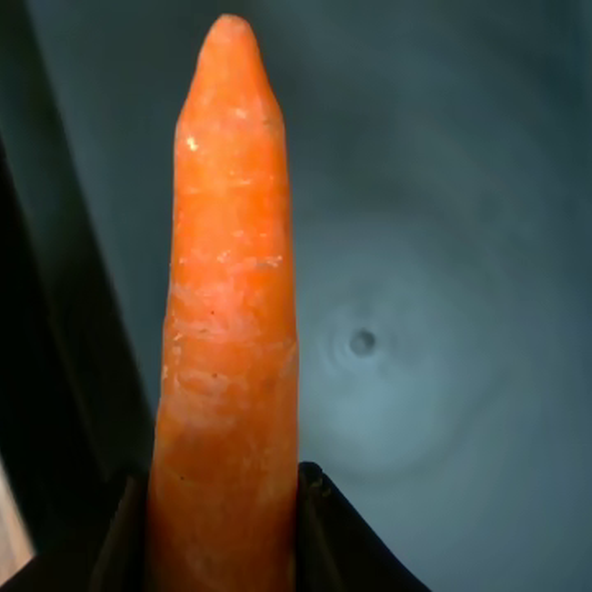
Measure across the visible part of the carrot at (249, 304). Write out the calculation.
Real span ≈ 2.0 cm
Edges: (169, 303), (295, 305)
Span in pixels = √((295 - 169)² + (305 - 303)²) = 126 px
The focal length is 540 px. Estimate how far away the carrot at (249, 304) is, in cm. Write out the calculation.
Depth = focal length × real span / span in pixels = 540 × 2.0 / 126 = 8.6 cm
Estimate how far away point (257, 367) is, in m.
0.081
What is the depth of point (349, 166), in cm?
14.9
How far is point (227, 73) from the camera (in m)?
0.085
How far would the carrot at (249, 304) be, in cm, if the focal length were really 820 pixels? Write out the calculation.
Depth = focal length × real span / span in pixels = 820 × 2.0 / 126 = 13.0 cm
